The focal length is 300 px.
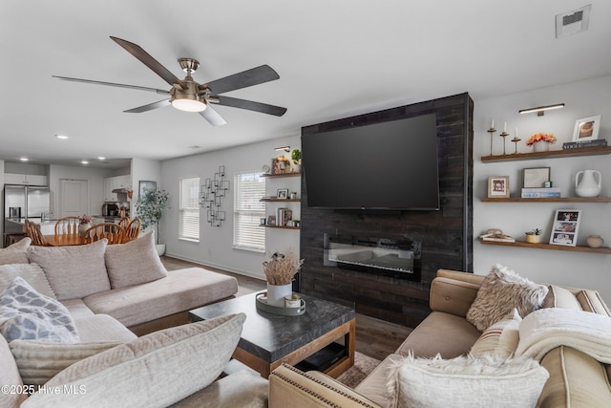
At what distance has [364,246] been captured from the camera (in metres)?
3.70

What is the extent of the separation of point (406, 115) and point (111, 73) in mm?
2903

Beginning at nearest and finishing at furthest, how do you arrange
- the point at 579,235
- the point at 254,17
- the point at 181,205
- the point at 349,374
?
the point at 254,17 < the point at 349,374 < the point at 579,235 < the point at 181,205

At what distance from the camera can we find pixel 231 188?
18.8 ft

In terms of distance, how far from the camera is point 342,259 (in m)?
3.90

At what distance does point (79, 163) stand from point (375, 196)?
28.2 ft

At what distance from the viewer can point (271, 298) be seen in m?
2.25

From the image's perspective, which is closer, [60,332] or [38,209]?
[60,332]

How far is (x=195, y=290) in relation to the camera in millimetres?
2865

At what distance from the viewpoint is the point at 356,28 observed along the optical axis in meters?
1.91

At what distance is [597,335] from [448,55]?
205cm

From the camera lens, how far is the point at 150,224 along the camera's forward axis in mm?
7117

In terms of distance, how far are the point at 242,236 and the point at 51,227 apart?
333cm

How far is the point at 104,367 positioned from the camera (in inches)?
29.1

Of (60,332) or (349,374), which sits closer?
(60,332)

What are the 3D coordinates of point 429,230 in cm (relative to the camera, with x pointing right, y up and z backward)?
(132, -29, -317)

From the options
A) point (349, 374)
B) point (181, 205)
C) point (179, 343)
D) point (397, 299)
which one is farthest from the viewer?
point (181, 205)

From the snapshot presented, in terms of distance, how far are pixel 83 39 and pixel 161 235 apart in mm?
6107

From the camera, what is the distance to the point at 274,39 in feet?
6.66

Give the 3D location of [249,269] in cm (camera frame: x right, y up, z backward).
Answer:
(-102, -120, -542)

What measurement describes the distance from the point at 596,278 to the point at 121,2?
4133mm

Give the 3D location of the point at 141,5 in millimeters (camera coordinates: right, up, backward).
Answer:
(-921, 1117, -1671)

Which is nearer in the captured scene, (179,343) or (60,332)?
(179,343)
